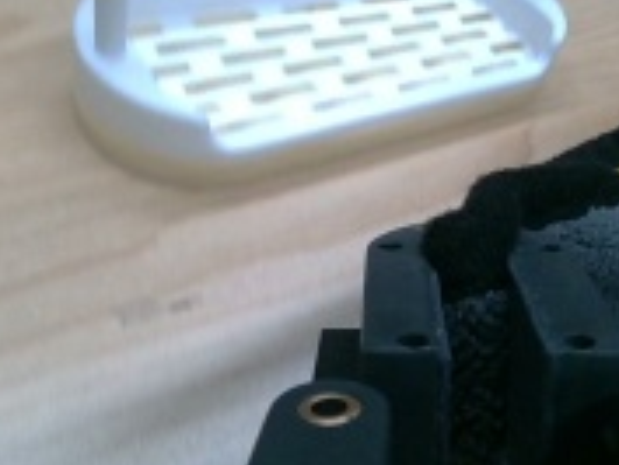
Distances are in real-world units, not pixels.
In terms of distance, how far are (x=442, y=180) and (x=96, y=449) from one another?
0.13m

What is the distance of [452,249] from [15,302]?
0.369 feet

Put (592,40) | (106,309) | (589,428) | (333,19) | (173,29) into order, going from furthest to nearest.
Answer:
(592,40)
(333,19)
(173,29)
(106,309)
(589,428)

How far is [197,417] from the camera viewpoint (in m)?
0.16

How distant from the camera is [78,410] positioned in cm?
16.1

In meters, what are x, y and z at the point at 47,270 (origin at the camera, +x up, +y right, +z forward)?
(-0.009, -0.060, 0.182)

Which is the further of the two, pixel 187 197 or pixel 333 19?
pixel 333 19

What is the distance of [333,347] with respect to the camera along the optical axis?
3.58 inches

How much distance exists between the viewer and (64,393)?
163 millimetres

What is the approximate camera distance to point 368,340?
0.08m

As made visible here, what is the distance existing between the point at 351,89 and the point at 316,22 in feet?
0.11

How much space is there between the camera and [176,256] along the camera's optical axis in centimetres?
19.2

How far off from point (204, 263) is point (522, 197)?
0.320ft

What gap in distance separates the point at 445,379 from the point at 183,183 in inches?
5.42

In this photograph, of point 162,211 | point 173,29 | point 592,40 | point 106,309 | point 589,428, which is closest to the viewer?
point 589,428

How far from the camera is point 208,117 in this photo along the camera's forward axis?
193 mm

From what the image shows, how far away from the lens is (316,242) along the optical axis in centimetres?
20.4

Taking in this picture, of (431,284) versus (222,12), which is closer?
(431,284)

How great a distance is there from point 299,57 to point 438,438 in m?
0.17

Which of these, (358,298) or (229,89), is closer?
(358,298)

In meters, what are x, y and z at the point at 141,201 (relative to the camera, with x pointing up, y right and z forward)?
(0.008, -0.043, 0.202)

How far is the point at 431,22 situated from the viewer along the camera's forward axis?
267 millimetres

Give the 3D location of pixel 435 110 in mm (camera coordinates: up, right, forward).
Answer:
(38, 40, 236)
